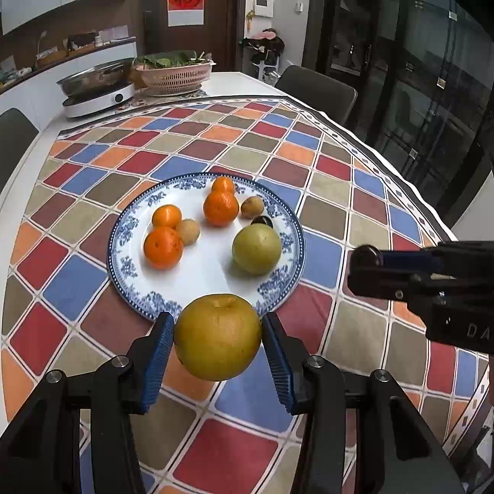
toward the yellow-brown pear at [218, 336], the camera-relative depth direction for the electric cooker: closer
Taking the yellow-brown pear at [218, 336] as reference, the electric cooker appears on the left side in the photo.
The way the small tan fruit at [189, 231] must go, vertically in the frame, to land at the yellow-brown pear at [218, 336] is down.
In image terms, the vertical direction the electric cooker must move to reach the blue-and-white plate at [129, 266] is down.
